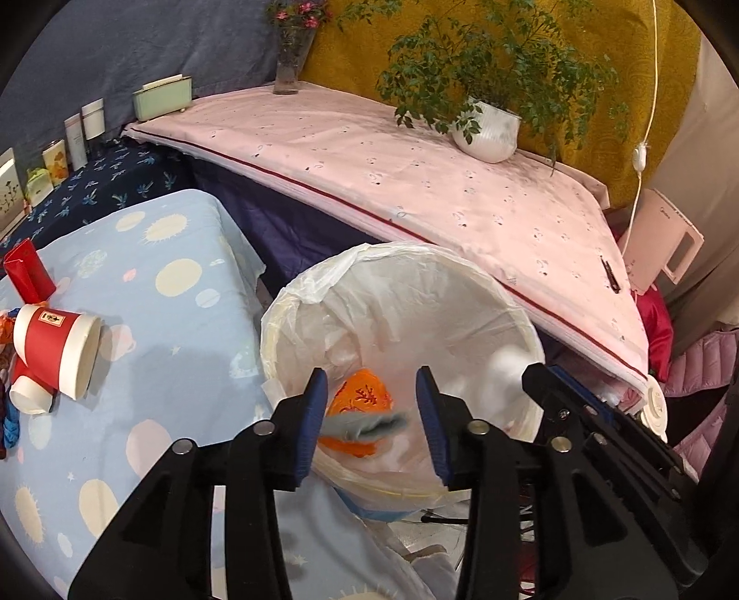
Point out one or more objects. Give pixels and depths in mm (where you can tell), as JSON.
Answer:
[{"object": "flower vase", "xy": [291, 64], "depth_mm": 731}, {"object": "blurred grey-blue scrap", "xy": [369, 424]}, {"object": "blue-patterned table", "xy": [176, 323], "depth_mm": 207}, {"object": "red box", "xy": [27, 273]}, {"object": "plastic bag", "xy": [295, 313], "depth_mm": 235}, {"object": "pink-covered table", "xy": [416, 175], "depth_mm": 412}]

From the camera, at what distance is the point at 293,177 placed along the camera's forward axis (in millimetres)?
348

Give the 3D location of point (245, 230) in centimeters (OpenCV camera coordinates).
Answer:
(-34.0, -18.9, 70.0)

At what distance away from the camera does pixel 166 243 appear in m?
0.27

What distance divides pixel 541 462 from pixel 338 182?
34.7cm

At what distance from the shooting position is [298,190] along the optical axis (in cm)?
35.2

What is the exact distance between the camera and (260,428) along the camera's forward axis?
0.08 meters

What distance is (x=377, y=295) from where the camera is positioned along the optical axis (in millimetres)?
333

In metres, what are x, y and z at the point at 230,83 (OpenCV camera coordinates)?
(-0.547, -0.842, 0.763)

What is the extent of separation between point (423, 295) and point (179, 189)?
728mm

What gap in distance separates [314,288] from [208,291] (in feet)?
0.34

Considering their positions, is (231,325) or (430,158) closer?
(231,325)

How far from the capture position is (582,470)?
5.1 cm

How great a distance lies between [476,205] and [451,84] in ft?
1.28

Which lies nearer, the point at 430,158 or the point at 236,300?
the point at 236,300

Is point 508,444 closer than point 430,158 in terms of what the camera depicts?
Yes

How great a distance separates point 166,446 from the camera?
5.62 inches

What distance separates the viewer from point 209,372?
18.8cm
